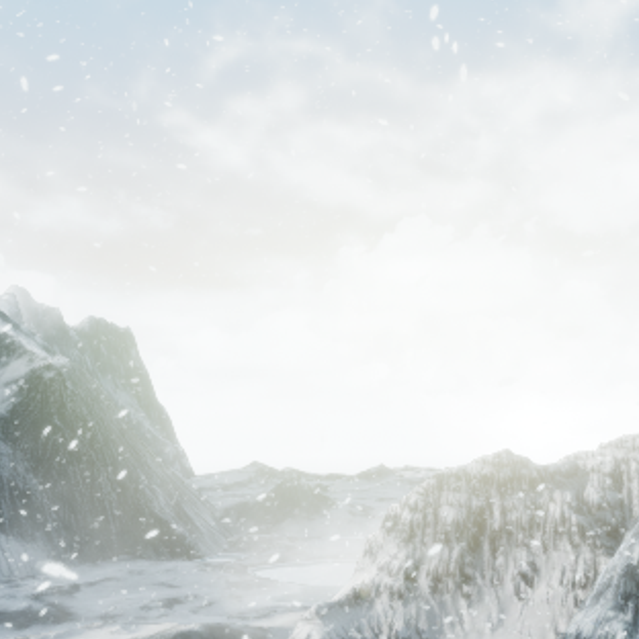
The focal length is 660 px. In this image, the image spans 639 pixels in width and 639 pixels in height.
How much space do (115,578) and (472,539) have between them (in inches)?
646

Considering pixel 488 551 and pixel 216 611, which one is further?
pixel 216 611

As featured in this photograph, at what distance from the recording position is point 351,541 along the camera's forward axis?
38.0 metres

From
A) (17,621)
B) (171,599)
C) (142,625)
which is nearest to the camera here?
(142,625)

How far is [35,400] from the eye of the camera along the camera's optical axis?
126 feet

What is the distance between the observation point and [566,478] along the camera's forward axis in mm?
21034

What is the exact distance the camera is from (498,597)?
1818cm

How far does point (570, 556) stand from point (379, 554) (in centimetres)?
595

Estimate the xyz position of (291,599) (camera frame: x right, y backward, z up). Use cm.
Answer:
(-75, -2562, -1074)

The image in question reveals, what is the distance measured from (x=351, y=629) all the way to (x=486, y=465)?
6981 millimetres

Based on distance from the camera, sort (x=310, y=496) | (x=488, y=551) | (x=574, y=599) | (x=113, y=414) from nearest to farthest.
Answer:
1. (x=574, y=599)
2. (x=488, y=551)
3. (x=113, y=414)
4. (x=310, y=496)

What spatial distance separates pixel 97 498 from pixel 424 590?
22.0m

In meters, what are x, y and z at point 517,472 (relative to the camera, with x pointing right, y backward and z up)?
(6.79, -21.15, -5.21)

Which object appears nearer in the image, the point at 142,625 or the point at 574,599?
the point at 574,599

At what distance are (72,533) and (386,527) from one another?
18662 mm

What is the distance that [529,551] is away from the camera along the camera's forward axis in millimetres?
18957

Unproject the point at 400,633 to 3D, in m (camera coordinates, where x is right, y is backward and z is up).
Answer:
(2.30, -17.26, -8.41)

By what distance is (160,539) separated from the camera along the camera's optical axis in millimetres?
36177

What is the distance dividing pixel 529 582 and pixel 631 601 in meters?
3.78

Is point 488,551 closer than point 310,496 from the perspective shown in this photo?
Yes

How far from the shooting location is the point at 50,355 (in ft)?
155

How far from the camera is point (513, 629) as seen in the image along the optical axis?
17.0m

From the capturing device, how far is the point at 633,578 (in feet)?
49.9
